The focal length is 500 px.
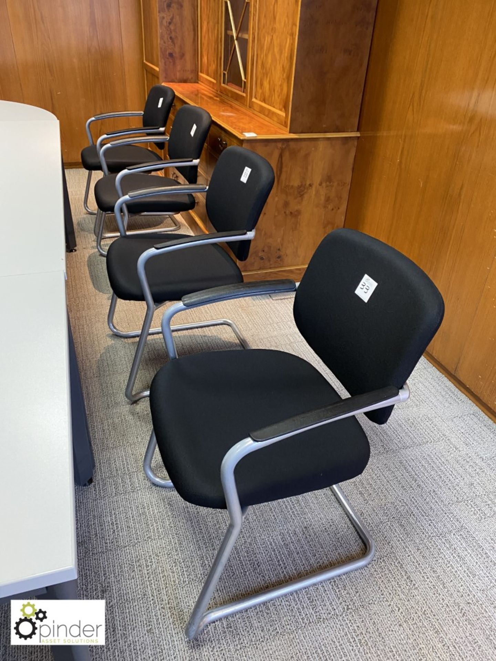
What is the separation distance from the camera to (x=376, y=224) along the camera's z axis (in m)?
2.45

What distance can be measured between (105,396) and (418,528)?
3.91 feet

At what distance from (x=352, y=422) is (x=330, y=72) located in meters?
1.81

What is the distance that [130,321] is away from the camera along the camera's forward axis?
7.80 feet

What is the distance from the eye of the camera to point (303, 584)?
129 centimetres

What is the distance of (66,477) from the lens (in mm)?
688

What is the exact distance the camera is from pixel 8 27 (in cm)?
383

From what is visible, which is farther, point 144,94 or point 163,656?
point 144,94

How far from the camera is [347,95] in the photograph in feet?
7.81

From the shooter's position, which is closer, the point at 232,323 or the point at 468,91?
the point at 468,91

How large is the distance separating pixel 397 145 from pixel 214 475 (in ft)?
5.93

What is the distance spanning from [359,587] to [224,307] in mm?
1508

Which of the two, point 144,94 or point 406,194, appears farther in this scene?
point 144,94

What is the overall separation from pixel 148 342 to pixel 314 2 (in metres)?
1.63

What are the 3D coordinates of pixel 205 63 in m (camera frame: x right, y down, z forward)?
(-0.30, -1.87, 3.46)

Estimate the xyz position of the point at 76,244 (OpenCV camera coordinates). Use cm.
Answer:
(-105, -53, 304)

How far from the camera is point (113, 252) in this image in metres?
1.88

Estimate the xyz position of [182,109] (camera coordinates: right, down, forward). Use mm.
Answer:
(-343, -1148, 2580)

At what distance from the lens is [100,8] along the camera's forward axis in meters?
3.97

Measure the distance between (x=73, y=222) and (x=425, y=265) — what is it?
2.20 meters

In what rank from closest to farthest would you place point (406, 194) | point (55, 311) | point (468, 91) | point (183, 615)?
point (55, 311), point (183, 615), point (468, 91), point (406, 194)

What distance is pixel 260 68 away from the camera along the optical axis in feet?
8.52

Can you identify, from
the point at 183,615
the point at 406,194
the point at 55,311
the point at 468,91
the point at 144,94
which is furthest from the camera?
the point at 144,94
